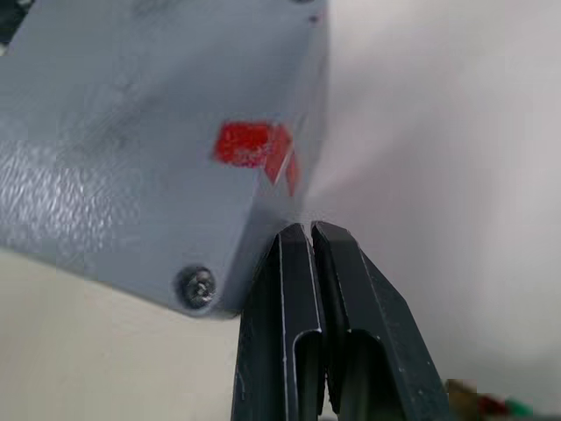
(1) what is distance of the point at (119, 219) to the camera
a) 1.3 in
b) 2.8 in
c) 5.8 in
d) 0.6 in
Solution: b)
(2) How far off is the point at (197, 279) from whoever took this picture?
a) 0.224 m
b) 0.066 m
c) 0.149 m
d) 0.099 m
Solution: b)
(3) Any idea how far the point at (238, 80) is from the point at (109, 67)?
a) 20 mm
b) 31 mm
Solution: b)
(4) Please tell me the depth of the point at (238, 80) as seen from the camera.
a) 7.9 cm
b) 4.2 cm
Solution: a)
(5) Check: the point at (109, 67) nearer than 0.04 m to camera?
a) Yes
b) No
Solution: b)
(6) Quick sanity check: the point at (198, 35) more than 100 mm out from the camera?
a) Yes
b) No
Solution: b)
